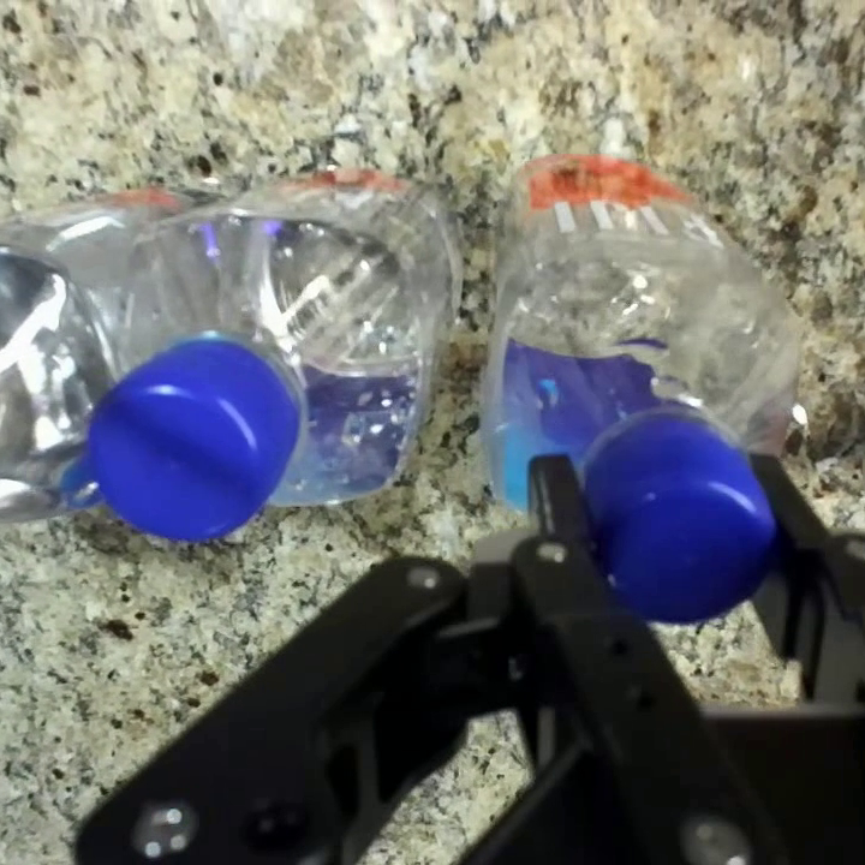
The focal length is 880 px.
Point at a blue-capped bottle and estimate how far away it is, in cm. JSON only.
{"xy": [638, 382], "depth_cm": 18.1}
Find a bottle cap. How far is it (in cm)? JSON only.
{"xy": [681, 514], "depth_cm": 14.0}
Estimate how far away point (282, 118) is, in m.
0.292
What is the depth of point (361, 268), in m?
0.180
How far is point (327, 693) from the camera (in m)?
0.095
